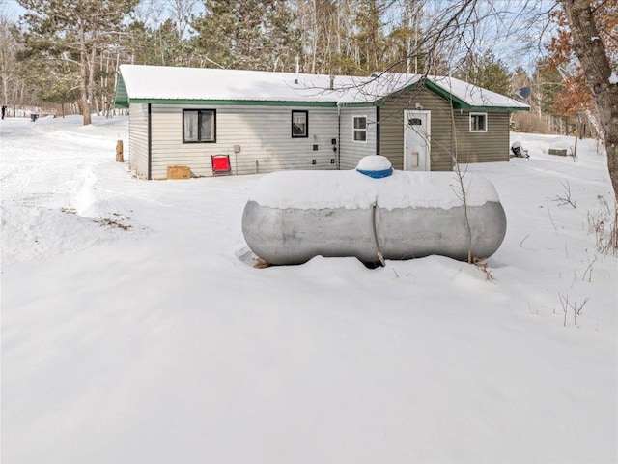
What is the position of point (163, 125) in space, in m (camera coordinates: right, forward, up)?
(-4.62, 15.78, 3.39)

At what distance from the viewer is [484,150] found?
2177cm

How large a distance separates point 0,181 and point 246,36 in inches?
924

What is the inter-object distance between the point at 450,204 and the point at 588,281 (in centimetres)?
179

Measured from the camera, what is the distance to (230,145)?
17016 mm

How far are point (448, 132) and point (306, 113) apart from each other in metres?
5.44

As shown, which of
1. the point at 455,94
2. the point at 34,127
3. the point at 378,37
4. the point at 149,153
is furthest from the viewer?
the point at 34,127

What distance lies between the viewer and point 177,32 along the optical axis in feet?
153

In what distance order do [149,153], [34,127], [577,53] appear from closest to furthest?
[577,53], [149,153], [34,127]

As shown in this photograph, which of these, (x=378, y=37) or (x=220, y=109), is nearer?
(x=220, y=109)

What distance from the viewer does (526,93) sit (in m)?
24.6

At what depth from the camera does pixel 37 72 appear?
3931 cm

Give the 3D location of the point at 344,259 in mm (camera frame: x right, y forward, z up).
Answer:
(421, 5938, -329)

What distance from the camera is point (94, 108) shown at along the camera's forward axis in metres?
63.2

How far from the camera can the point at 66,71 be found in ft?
122

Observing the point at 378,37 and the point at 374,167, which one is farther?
the point at 378,37

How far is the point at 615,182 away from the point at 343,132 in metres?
12.0

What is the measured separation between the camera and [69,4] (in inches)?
1337

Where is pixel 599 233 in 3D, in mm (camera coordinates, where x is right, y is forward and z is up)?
(4834, 8273, -24)

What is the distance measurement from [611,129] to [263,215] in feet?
17.5

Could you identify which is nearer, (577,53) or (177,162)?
(577,53)

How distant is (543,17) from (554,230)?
386 centimetres

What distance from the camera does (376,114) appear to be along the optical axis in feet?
55.7
